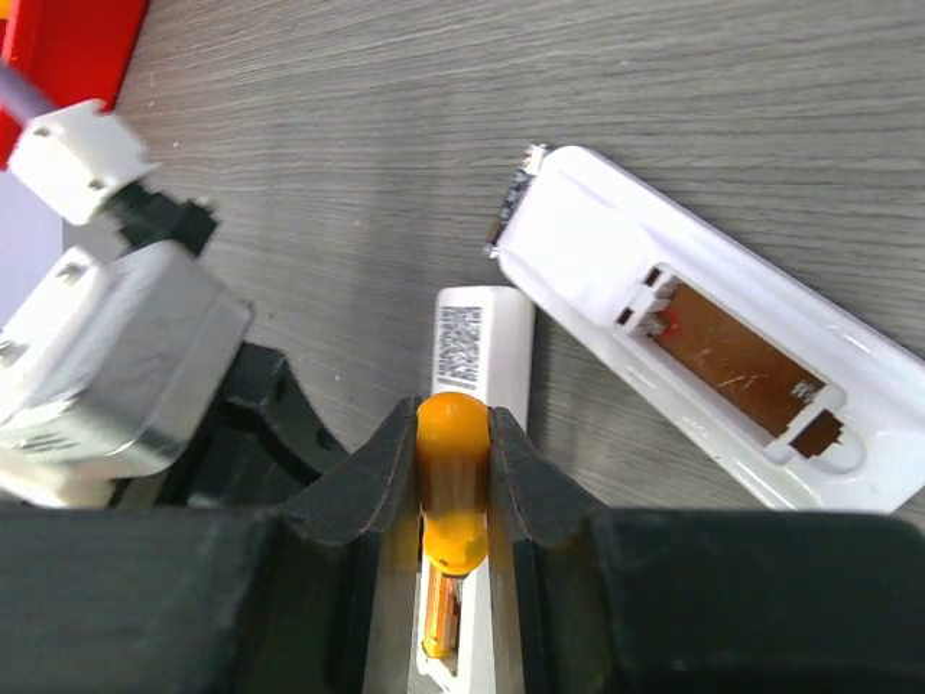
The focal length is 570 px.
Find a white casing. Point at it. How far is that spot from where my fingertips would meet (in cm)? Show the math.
Where the fingertips would meet: pixel (453, 414), depth ≈ 14.9 cm
White casing: pixel (75, 155), depth ≈ 11.4 cm
Ahead = object depth - fingertip depth = 11.4 - 14.9 = -3.5 cm
Right of the fingertips ≈ -7.6 cm
Down from the fingertips ≈ -5.7 cm
Distance = √(ahead² + right² + down²) = √((-3.5)² + (-7.6)² + (-5.7)²) = 10.1 cm
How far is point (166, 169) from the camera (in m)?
0.409
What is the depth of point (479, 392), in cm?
19.6
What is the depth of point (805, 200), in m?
0.146
